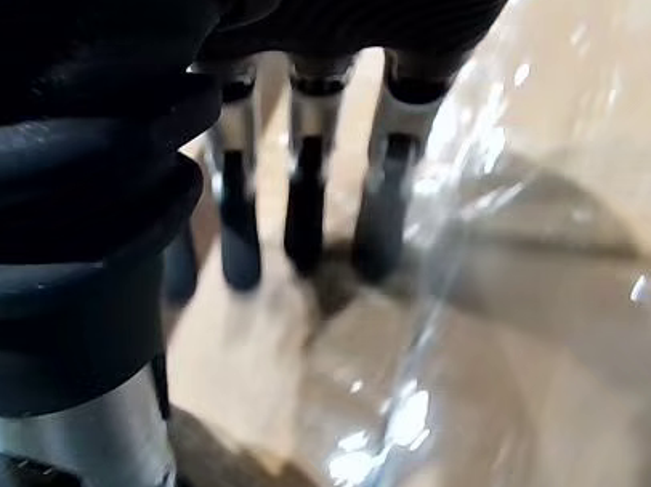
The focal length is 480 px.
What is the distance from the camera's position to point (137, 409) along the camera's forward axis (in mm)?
79

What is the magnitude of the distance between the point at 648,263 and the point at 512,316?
4.3 cm

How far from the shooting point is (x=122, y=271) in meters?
0.059

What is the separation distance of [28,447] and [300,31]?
86 mm

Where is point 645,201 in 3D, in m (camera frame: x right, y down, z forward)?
(0.104, -0.014, 0.181)

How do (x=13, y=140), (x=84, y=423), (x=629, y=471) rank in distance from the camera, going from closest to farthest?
1. (x=13, y=140)
2. (x=84, y=423)
3. (x=629, y=471)

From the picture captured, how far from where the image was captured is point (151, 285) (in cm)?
6.9

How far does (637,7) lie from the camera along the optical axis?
214 mm

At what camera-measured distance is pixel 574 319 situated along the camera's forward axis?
14.1 cm

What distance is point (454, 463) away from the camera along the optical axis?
0.387 feet

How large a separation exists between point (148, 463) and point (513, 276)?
0.141 meters

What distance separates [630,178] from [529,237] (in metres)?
0.037

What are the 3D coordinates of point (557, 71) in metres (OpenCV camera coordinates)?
(0.093, -0.071, 0.217)

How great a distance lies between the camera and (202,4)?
5.6 cm

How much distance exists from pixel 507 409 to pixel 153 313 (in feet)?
0.281

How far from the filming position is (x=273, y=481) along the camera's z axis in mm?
173

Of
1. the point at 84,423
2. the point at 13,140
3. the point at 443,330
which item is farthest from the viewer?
the point at 443,330

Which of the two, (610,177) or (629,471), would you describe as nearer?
(629,471)

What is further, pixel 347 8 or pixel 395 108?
pixel 395 108

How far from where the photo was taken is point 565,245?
0.184m

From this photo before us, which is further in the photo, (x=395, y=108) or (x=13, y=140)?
(x=395, y=108)

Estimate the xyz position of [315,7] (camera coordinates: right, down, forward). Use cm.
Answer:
(-0.2, -4.1, 8.5)
